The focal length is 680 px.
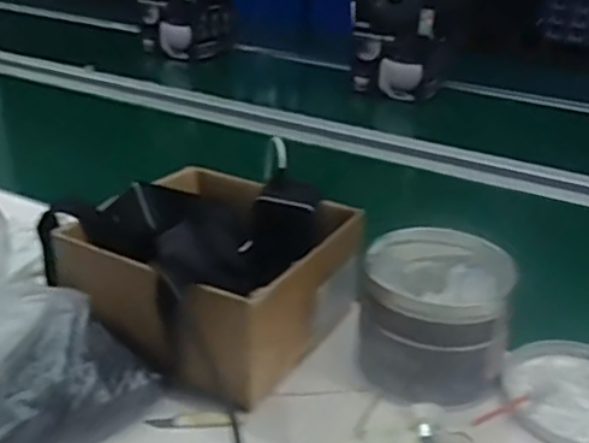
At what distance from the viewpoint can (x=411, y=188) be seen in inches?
43.43

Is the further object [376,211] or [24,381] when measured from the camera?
[376,211]

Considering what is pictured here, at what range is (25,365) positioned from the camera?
505 millimetres

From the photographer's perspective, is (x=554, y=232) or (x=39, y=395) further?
(x=554, y=232)

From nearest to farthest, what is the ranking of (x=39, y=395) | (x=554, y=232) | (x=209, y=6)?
(x=39, y=395)
(x=554, y=232)
(x=209, y=6)

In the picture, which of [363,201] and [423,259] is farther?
[363,201]

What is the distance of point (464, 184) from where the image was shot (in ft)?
3.365

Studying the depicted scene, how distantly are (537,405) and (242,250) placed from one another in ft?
0.945

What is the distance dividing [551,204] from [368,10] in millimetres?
531

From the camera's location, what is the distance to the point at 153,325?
0.560m

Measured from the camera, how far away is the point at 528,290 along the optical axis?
44.24 inches

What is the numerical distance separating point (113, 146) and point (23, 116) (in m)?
0.194

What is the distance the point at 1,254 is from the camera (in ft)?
1.932

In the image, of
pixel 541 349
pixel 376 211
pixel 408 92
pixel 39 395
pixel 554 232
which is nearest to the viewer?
pixel 39 395

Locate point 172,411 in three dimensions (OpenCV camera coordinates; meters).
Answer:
(-0.095, 0.147, 0.543)

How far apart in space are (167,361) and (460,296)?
0.262 m

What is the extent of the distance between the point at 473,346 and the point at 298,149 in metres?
0.660

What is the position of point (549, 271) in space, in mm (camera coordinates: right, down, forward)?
(407, 80, 1071)

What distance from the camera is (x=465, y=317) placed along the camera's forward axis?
51.9 cm

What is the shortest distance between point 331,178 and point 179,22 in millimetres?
569

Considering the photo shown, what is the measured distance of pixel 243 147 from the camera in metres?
1.193

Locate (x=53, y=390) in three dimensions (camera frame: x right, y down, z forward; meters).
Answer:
(-0.170, 0.119, 0.497)

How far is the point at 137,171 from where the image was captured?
5.096ft
